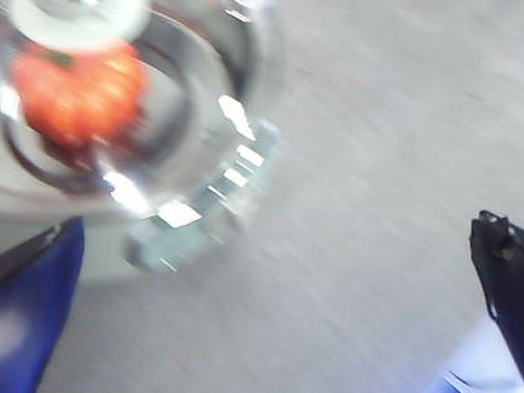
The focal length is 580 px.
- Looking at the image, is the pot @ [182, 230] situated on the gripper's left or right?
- left
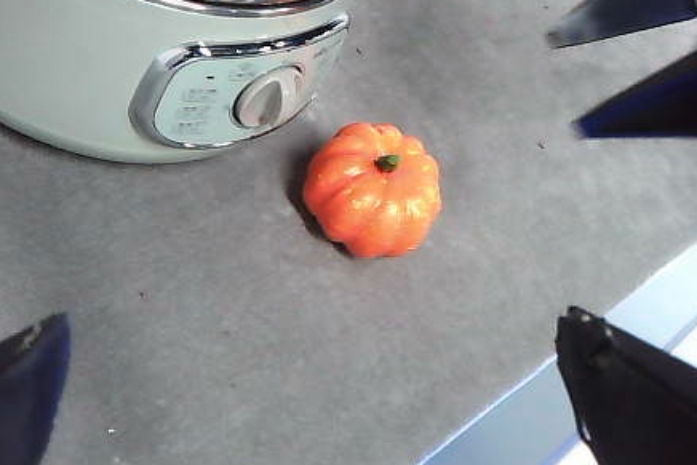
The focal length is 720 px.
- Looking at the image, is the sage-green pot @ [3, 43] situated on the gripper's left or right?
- left
